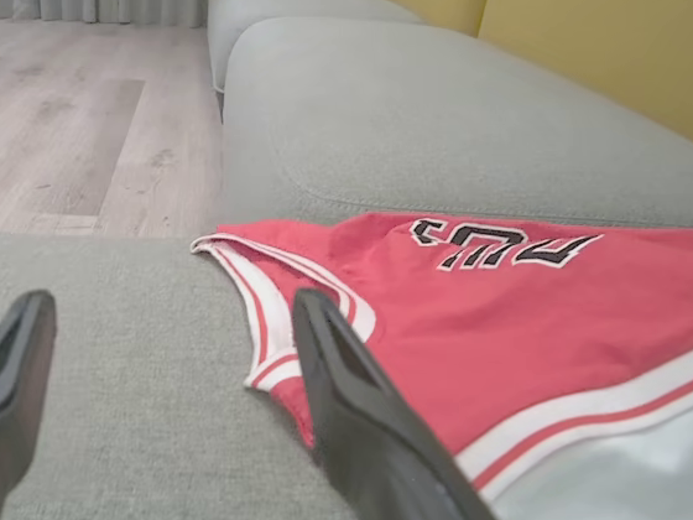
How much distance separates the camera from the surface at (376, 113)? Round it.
~29 in
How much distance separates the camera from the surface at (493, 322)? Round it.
~11 in
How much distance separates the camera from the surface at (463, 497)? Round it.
~3 in
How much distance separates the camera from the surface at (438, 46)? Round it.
~48 in
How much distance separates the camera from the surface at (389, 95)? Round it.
~32 in
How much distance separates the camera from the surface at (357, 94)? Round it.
~32 in
